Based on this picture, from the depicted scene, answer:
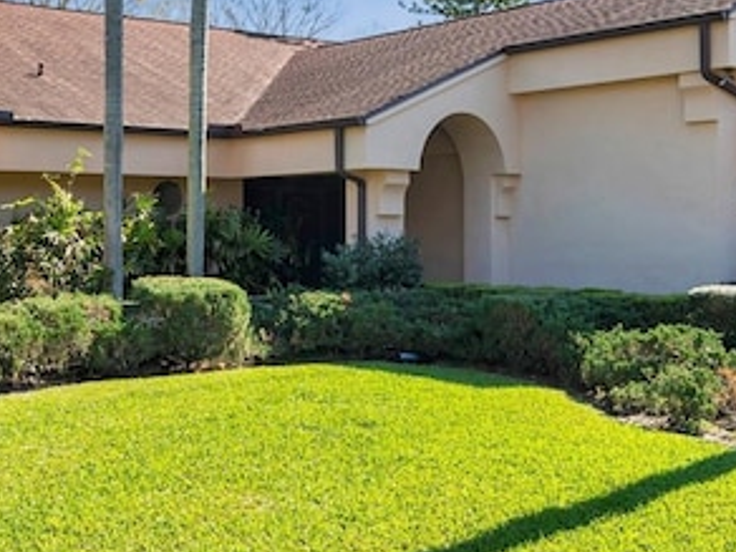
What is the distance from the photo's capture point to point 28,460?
8.25m

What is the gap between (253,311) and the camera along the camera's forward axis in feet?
45.6

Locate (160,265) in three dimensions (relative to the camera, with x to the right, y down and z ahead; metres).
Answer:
(-3.63, -0.17, 17.64)

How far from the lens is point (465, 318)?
1412 centimetres

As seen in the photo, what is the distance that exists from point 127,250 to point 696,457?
413 inches

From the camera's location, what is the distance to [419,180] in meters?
22.1

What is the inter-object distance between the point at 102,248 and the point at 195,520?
10068 millimetres

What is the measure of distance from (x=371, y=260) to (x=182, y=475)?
30.2 ft

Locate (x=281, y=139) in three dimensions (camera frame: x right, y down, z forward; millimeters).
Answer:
(-1628, -2527, 18932)

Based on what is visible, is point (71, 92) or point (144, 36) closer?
point (71, 92)

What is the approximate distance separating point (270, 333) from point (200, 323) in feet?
4.14

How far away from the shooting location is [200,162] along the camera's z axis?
15843 mm

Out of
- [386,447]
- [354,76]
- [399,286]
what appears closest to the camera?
[386,447]

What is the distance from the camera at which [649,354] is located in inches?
449

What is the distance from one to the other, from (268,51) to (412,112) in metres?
8.24

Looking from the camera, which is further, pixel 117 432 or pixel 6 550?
pixel 117 432

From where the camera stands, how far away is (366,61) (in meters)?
21.6

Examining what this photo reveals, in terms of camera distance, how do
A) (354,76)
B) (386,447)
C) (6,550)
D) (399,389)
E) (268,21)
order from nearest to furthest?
1. (6,550)
2. (386,447)
3. (399,389)
4. (354,76)
5. (268,21)

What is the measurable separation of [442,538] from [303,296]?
8.06 metres

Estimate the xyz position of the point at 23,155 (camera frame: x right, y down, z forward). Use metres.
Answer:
(-5.97, -2.09, 17.27)

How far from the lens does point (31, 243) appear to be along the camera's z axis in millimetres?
15702

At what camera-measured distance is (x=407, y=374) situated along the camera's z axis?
40.8 ft
